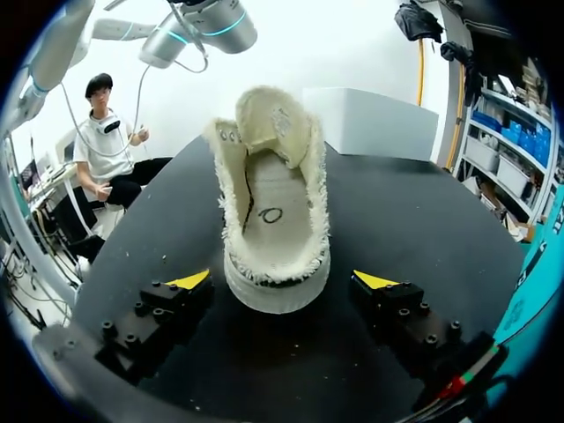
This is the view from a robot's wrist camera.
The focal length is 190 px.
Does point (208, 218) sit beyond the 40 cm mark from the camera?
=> No
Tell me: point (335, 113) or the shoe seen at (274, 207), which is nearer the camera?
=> The shoe seen at (274, 207) sits closer.
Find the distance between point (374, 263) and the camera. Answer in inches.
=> Roughly 5.6 in.
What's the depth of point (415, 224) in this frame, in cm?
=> I'd estimate 18.1 cm.
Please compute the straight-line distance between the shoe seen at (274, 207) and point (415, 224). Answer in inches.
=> The distance is about 6.6 in.
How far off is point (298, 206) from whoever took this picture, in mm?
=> It's roughly 188 mm from the lens.
